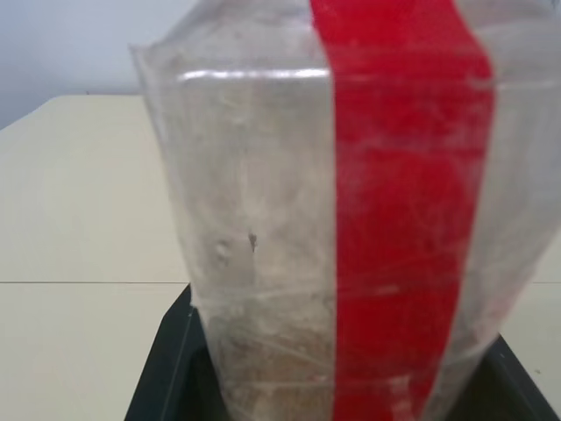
the depth at pixel (x=184, y=383)?
About 0.057m

the depth at pixel (x=182, y=358)?
About 0.061m

the depth at pixel (x=186, y=348)?
About 0.062m

the depth at pixel (x=193, y=353)?
About 0.062m

the depth at pixel (x=207, y=355)?
About 0.063m

the depth at pixel (x=505, y=371)?
About 0.063m

